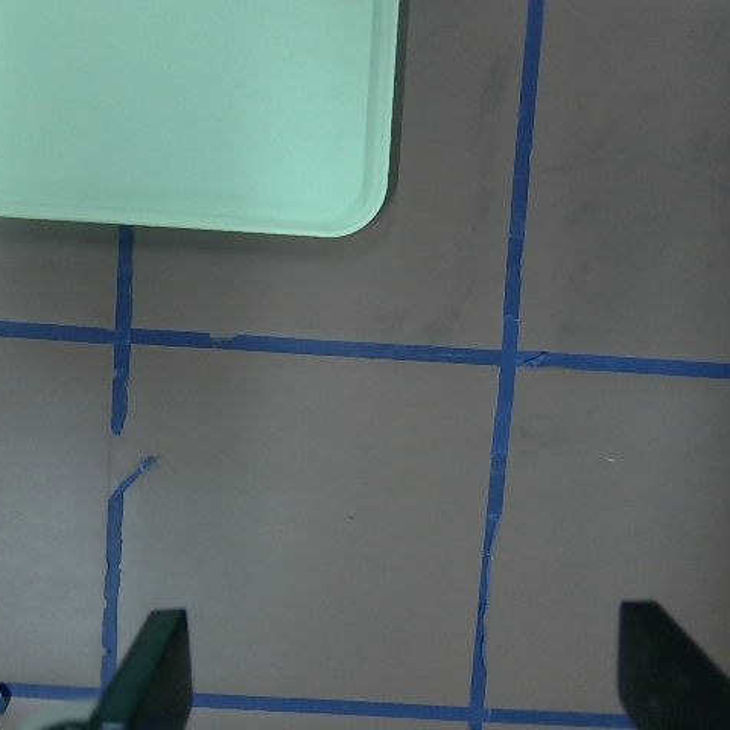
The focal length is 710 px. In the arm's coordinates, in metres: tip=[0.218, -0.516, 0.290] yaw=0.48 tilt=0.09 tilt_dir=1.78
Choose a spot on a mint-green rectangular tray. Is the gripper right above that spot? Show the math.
Mint-green rectangular tray: pixel (227, 114)
Spot straight below the gripper: (360, 449)
Offset right in the image ~ -0.074 m
Offset up in the image ~ 0.207 m
Image right, in the arm's axes = (cos(yaw), sin(yaw)) = (cos(0.48), sin(0.48)) = (0.887, 0.462)
Image up, in the arm's axes = (-sin(yaw), cos(yaw)) = (-0.462, 0.887)
Move = offset right * image right + offset up * image up = -0.074 * (0.887, 0.462) + 0.207 * (-0.462, 0.887) = (-0.161, 0.149) m
Goal = tip + move = (0.218, -0.516) + (-0.161, 0.149) = (0.057, -0.367) m
Length of the move = sqrt((-0.161)**2 + 0.149**2) = 0.219 m
Lined up (within 0.02 m)? 0.219 >= 0.02, so no
